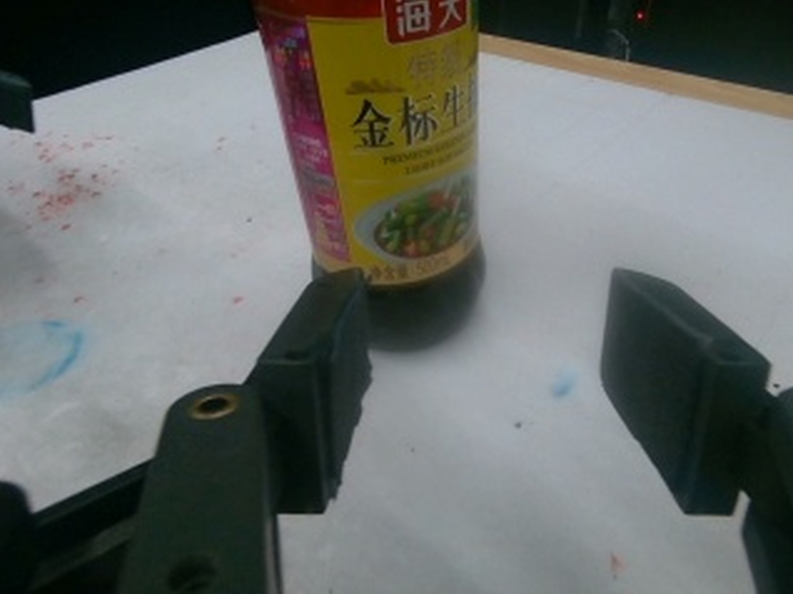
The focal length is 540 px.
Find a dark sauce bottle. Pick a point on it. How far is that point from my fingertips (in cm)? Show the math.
Where the fingertips would meet: at (485, 325), depth ~ 11.2 cm
Dark sauce bottle: at (382, 155), depth ~ 14.9 cm
Forward = object depth - fingertip depth = 14.9 - 11.2 = 3.7 cm
Right of the fingertips ~ -2.5 cm
Down from the fingertips ~ -4.4 cm
Straight-line distance = sqrt(forward**2 + right**2 + down**2) = sqrt(3.7**2 + (-2.5)**2 + (-4.4)**2) = 6.3 cm
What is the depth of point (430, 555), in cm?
14.7
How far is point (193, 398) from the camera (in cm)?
7.0
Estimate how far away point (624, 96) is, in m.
0.379
